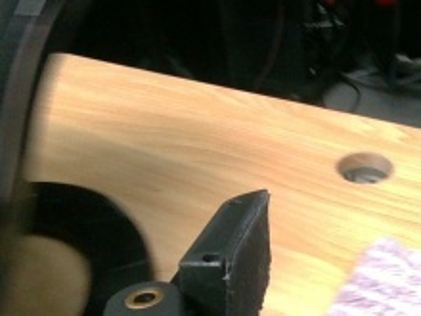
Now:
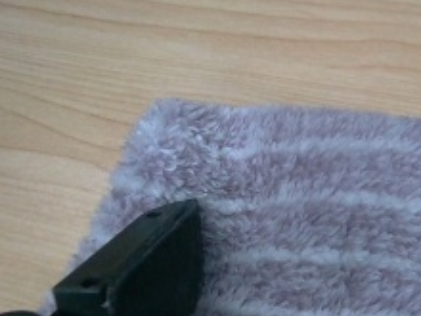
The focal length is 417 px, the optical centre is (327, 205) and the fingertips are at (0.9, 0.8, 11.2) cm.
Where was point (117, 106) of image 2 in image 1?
[342, 240]
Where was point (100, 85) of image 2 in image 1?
[335, 230]
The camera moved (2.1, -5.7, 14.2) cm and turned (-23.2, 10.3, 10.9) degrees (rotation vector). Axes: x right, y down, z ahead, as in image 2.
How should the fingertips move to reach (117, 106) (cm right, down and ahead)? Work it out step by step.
Match in image 1: (342, 240)
Lens distortion: small
Corrected for the turn = (342, 240) rotated by (23.2, -10.3, -10.9) degrees = (255, 70)
Disparity in x = 255 − 117 = 138 px
Pixels from centre = 255 − 327 = -72 px
Depth = (focal length × move right − pixels from centre × move ahead) ÷ disparity = (417 × 2.1 − (-72) × 14.2) ÷ 138 = (875.7 − (-1022.4)) ÷ 138 = 1898.1 ÷ 138 = 13.8 cm
Right of the camera = (x − centre x) × depth ÷ focal length = (117 − 327) × 13.8 ÷ 417 = -6.9 cm
Down from the camera = (y − centre y) × depth ÷ focal length = (106 − 205) × 13.8 ÷ 417 = -3.3 cm
From the fingertips = (right, down, depth) − fingertips = (-6.9, -3.3, 13.8) − (0.9, 0.8, 11.2) = (-7.8, -4.1, 2.6) cm
Between the fingers? no
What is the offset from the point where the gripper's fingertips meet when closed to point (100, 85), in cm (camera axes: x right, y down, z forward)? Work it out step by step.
Match in image 1: (335, 230)
Lens distortion: small
Corrected for the turn = (335, 230) rotated by (23.2, -10.3, -10.9) degrees = (245, 60)
Disparity in x = 245 − 100 = 145 px
Pixels from centre = 245 − 327 = -82 px
Depth = (focal length × move right − pixels from centre × move ahead) ÷ disparity = (417 × 2.1 − (-82) × 14.2) ÷ 145 = (875.7 − (-1164.4)) ÷ 145 = 2040.1 ÷ 145 = 14.1 cm
Right of the camera = (x − centre x) × depth ÷ focal length = (100 − 327) × 14.1 ÷ 417 = -7.7 cm
Down from the camera = (y − centre y) × depth ÷ focal length = (85 − 205) × 14.1 ÷ 417 = -4.1 cm
From the fingertips = (right, down, depth) − fingertips = (-7.7, -4.1, 14.1) − (0.9, 0.8, 11.2) = (-8.6, -4.9, 2.9) cm
Between the fingers? no
